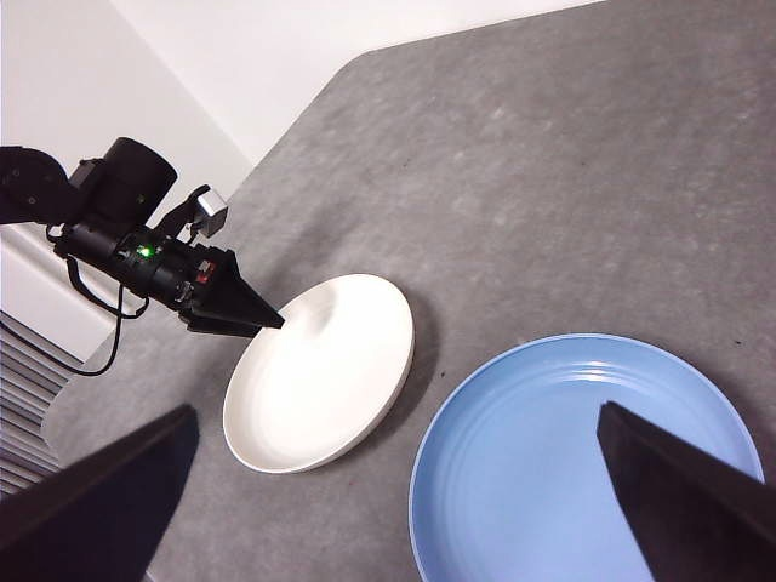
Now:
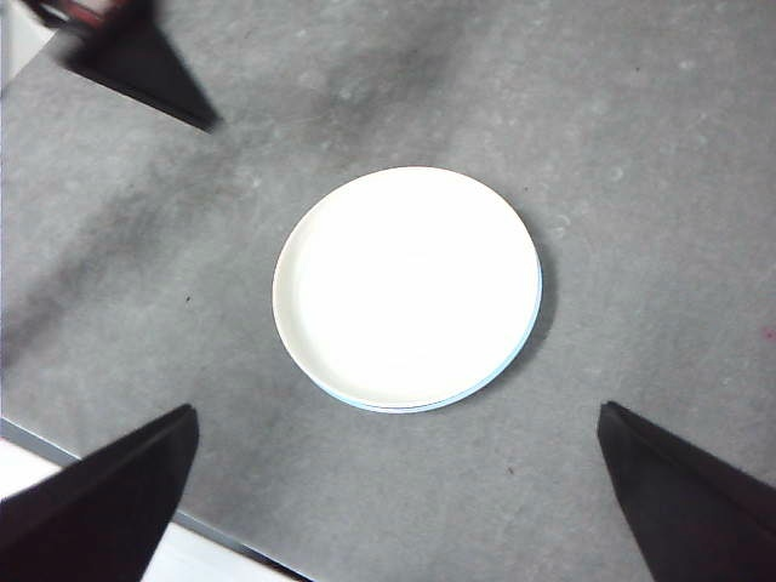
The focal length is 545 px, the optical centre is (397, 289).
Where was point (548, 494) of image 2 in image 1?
out of view
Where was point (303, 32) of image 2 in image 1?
[461, 154]
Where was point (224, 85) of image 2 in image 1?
[381, 215]
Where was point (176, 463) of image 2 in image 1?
on the gripper
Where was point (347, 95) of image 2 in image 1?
[502, 220]
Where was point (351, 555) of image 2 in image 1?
out of view
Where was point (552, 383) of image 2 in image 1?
out of view
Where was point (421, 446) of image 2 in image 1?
out of view
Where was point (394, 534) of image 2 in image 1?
out of view
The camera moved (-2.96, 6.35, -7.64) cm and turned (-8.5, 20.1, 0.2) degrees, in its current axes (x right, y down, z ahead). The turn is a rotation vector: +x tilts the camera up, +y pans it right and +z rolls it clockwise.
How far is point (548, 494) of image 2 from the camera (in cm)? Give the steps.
In image 1: out of view, so can't triangulate
Estimated depth ≈ 34.7 cm
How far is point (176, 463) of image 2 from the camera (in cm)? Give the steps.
In image 1: it moves with the camera, so can't triangulate
Estimated depth ≈ 11.2 cm
